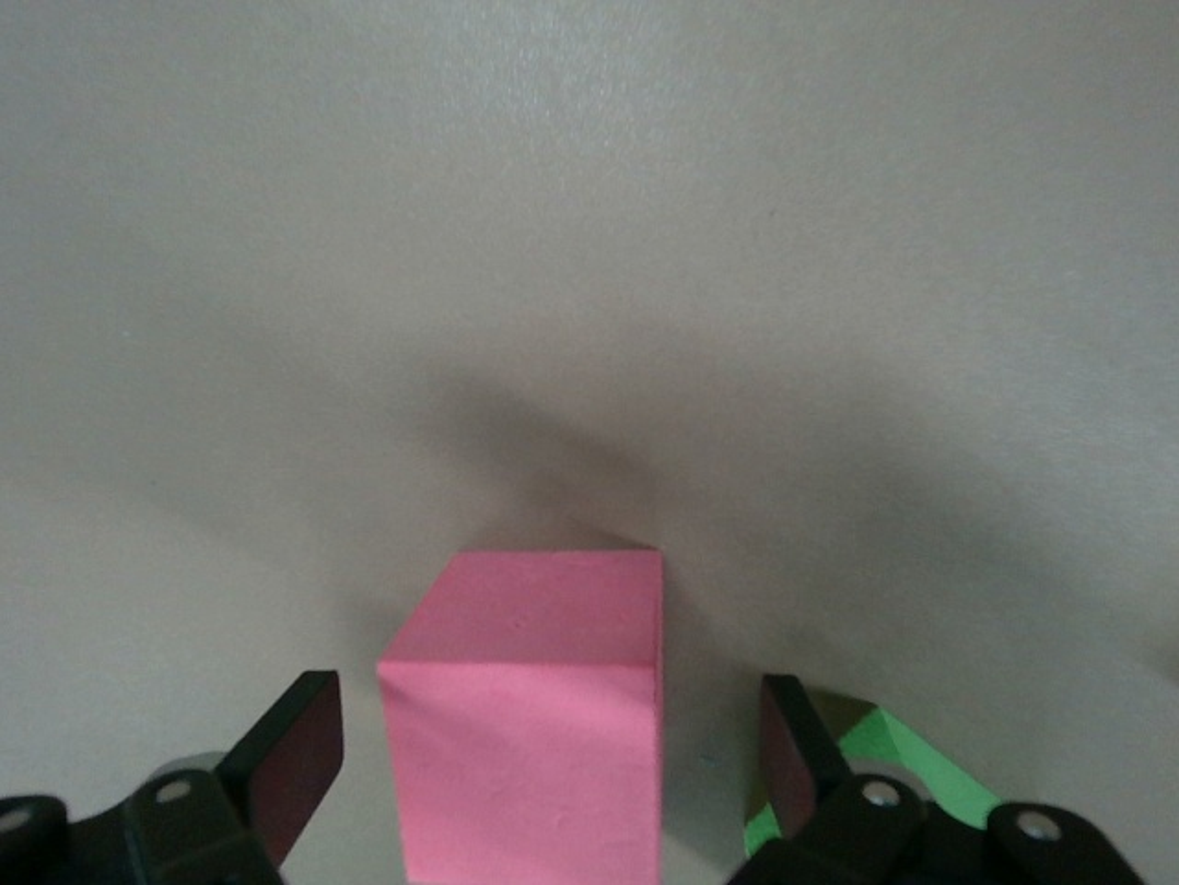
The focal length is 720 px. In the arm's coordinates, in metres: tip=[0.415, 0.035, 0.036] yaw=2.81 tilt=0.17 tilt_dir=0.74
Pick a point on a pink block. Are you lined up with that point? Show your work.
Pink block: pixel (522, 677)
Where the gripper would land: (550, 720)
Error right in the picture ≈ -0.002 m
Error up in the picture ≈ 0.022 m
Picture right, in the arm's axes = (cos(yaw), sin(yaw)) = (cos(2.81), sin(2.81)) = (-0.946, 0.326)
Picture up, in the arm's axes = (-sin(yaw), cos(yaw)) = (-0.326, -0.946)
Move = error right * picture right + error up * picture up = -0.002 * (-0.946, 0.326) + 0.022 * (-0.326, -0.946) = (-0.005, -0.021) m
Goal = tip + move = (0.415, 0.035) + (-0.005, -0.021) = (0.410, 0.014) m
Length of the move = sqrt((-0.005)^2 + (-0.021)^2) = 0.022 m
Lined up (within 0.02 m)? 0.022 >= 0.02, so no
